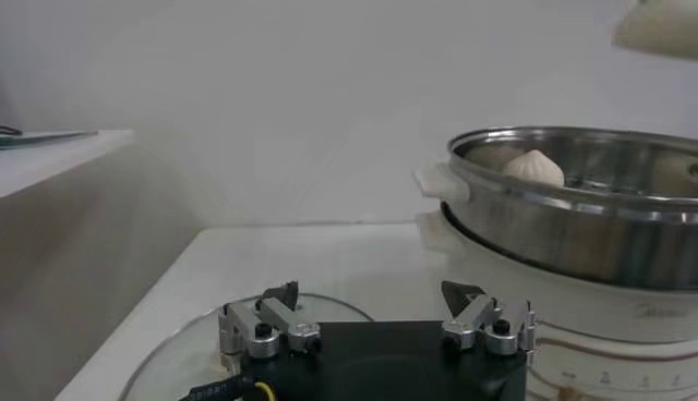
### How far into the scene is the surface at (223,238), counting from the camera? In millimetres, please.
The surface at (223,238) sits about 689 mm away.

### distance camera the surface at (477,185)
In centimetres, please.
About 33.4 cm from the camera.

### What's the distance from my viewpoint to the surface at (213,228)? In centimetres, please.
72.7 cm, roughly.

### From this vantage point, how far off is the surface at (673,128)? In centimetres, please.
Around 67.9 cm.

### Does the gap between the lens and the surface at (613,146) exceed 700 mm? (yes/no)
No

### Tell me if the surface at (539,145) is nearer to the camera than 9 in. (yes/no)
No

